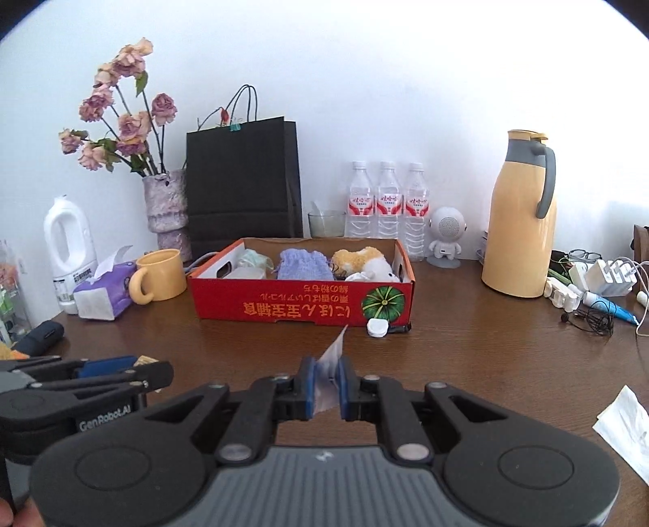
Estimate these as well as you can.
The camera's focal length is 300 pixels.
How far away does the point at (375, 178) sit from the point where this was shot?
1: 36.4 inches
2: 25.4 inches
2: 25.4 inches
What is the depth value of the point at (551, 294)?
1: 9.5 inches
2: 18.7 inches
2: 18.7 inches
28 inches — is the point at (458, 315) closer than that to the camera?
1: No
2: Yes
2: Yes
